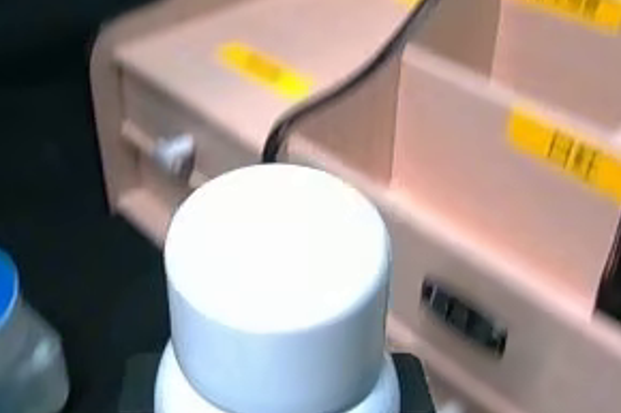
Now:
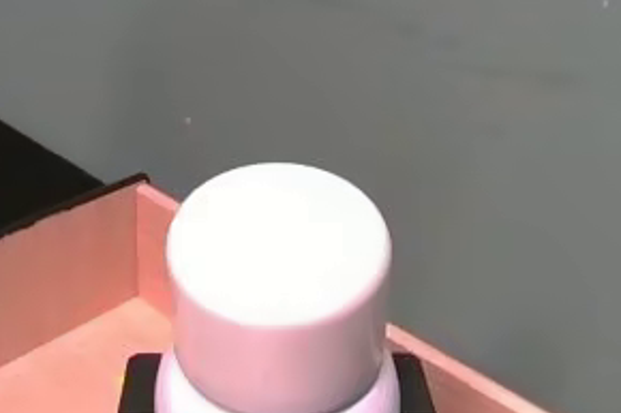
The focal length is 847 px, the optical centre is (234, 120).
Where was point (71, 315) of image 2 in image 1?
out of view
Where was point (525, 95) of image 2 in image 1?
out of view
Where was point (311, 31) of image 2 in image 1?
out of view
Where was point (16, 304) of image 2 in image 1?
out of view
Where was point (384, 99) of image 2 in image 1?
out of view
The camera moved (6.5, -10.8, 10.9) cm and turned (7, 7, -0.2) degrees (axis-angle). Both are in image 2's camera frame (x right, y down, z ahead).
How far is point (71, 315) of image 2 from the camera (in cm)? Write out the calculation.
In image 1: out of view, so can't triangulate
Depth ≈ 33.3 cm
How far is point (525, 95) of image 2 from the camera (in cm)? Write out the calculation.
In image 1: out of view, so can't triangulate
Depth ≈ 36.1 cm
